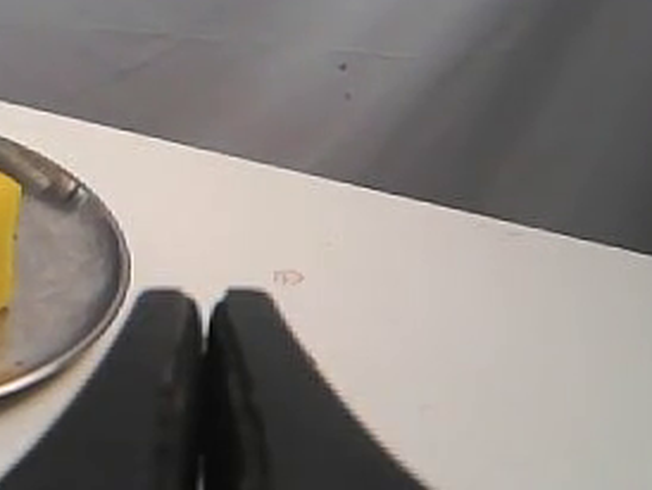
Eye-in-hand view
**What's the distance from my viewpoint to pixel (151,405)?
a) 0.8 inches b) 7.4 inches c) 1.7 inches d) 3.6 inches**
d)

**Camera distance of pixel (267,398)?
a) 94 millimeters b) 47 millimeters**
a)

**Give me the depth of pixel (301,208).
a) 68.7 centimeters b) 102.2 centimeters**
a)

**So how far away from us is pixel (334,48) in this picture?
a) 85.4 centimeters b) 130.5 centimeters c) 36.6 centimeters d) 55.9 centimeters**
b)

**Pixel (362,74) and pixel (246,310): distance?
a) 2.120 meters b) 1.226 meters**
b)

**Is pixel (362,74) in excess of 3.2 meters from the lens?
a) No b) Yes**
a)

